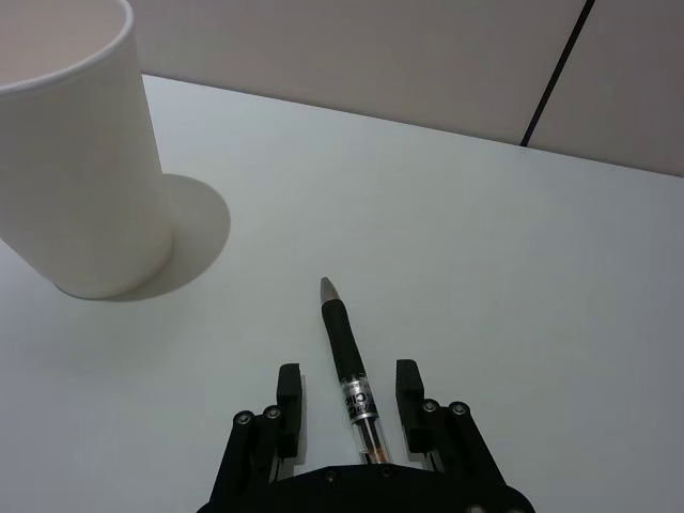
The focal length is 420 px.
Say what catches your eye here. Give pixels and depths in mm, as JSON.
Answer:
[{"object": "pen", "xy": [342, 337], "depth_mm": 204}]

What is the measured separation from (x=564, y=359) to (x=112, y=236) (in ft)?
0.799

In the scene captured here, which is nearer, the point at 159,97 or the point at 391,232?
the point at 391,232

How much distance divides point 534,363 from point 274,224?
0.172 meters

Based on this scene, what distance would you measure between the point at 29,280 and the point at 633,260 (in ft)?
1.220

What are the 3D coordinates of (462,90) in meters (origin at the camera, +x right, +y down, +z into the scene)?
(0.088, -0.119, 0.299)

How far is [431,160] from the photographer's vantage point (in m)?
0.306

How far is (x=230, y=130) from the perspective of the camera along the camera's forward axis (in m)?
0.310

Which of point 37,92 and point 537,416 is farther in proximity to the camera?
point 537,416

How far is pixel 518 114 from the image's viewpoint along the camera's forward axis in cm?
30.4

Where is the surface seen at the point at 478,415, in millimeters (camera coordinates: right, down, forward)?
(70, 80, 211)

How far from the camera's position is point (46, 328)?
0.720ft

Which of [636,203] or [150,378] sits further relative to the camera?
[636,203]

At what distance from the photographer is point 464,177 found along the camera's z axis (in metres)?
0.301

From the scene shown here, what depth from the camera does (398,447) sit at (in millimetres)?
197

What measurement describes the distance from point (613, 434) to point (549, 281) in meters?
0.090

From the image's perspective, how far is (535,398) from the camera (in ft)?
0.718

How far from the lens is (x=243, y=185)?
0.930ft
